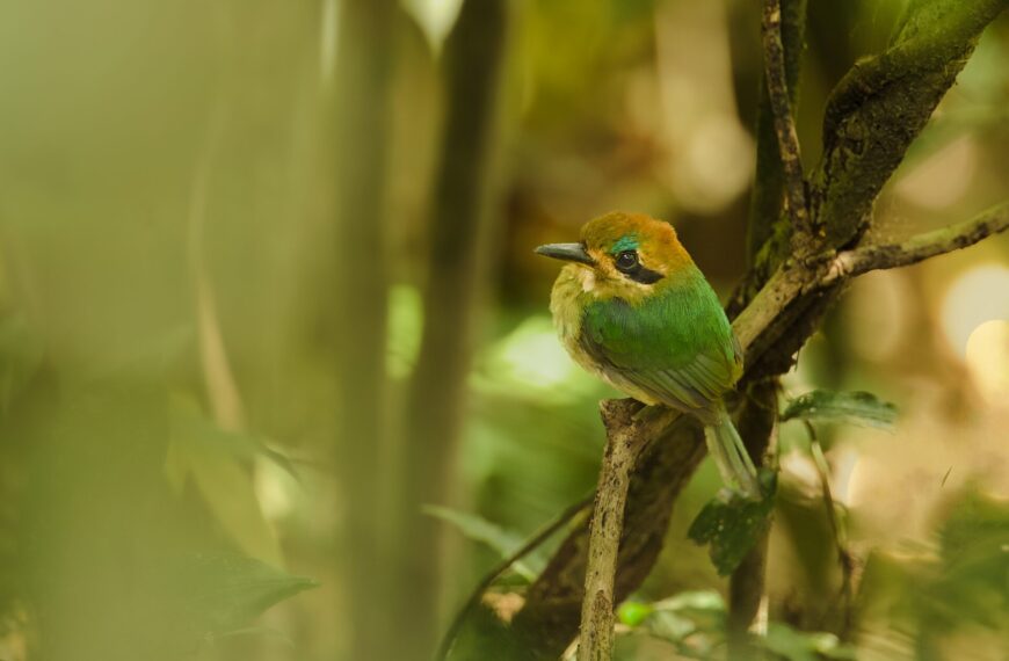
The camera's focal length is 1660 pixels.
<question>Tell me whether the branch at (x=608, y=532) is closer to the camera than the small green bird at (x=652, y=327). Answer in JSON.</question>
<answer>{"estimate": true}</answer>
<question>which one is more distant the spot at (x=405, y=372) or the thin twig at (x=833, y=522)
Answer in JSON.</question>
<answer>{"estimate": "spot at (x=405, y=372)"}</answer>
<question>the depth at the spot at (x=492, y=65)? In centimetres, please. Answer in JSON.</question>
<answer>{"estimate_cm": 100.3}</answer>
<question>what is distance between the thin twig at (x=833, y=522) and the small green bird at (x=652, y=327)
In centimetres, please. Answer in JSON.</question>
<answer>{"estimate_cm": 14.7}</answer>
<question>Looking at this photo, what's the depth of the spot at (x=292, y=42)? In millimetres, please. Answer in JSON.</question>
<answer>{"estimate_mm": 965}</answer>
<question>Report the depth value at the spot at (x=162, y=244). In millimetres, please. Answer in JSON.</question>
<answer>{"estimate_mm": 839}</answer>
